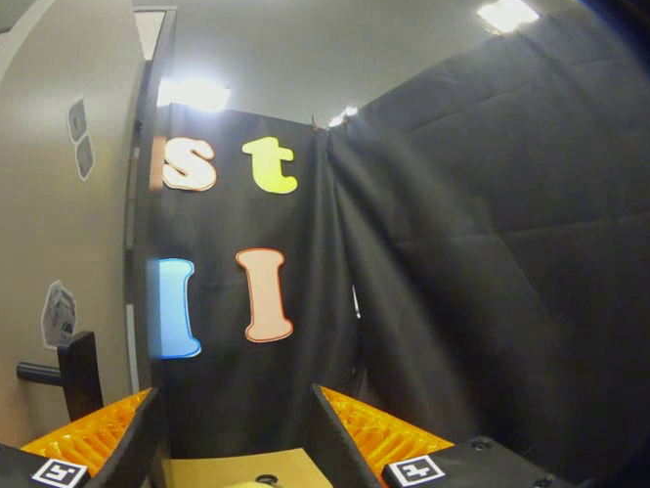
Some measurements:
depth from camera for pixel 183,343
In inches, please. 26.1 inches
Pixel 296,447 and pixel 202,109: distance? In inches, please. 54.5 inches
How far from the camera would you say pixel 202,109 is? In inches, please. 38.7 inches
